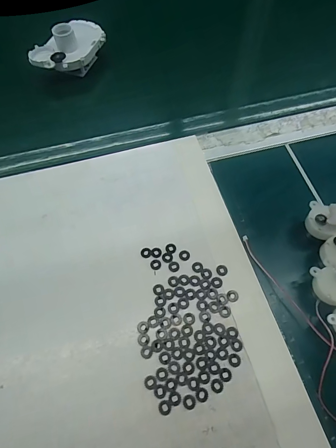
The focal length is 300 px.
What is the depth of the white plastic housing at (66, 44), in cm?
41.2
